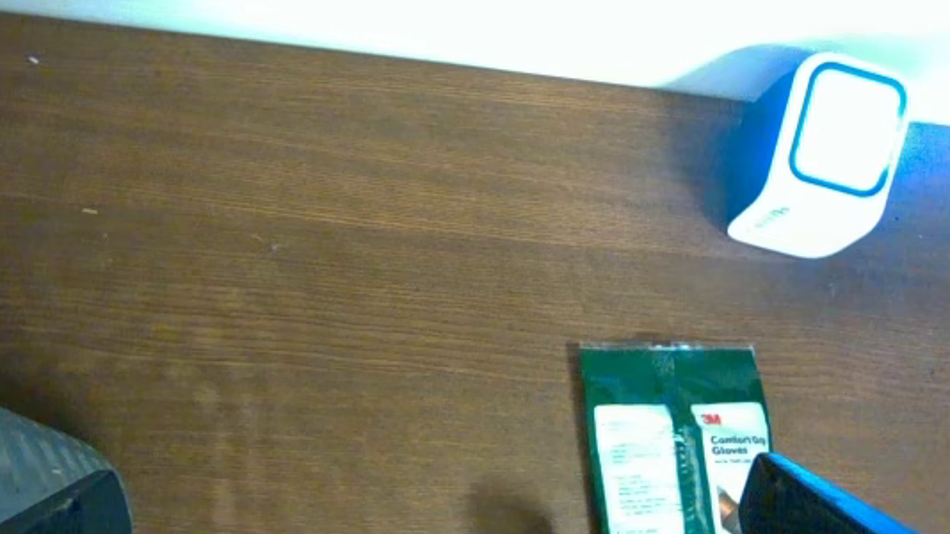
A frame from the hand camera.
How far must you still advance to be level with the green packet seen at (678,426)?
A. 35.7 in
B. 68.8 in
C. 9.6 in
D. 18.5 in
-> C.
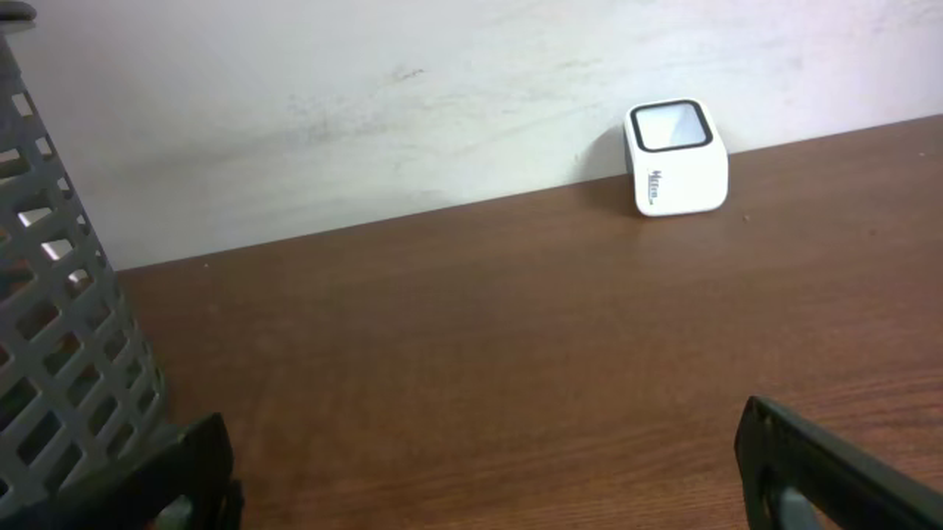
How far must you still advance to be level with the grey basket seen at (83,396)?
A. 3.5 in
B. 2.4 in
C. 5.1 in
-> C.
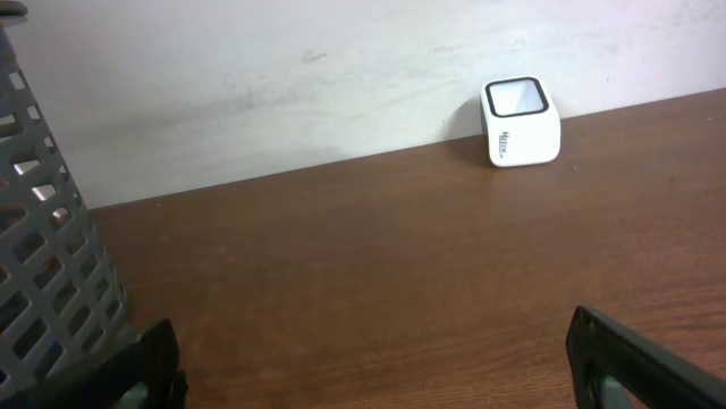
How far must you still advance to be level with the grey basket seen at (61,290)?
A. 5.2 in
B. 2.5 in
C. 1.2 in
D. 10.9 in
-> A.
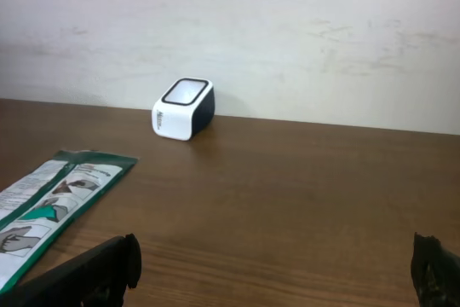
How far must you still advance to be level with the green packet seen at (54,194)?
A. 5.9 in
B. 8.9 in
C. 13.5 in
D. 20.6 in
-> B.
